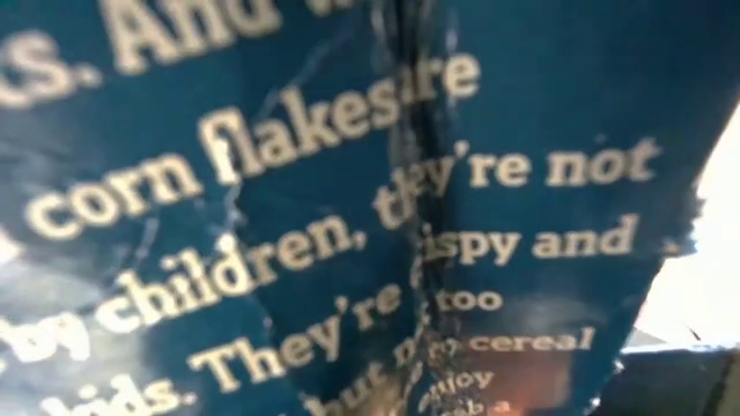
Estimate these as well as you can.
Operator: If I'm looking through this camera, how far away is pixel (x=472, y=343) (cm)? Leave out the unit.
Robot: 6.8
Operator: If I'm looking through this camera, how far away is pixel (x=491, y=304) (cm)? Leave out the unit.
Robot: 6.3
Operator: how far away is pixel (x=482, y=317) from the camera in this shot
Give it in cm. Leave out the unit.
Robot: 6.4
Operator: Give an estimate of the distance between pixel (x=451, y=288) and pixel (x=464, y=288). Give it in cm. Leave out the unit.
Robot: 0.2
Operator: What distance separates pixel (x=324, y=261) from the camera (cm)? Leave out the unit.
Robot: 5.1
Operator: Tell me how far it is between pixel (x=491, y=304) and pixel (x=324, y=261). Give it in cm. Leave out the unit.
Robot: 3.0
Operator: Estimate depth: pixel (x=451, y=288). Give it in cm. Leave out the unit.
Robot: 6.3
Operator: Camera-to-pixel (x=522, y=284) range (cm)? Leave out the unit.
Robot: 6.0
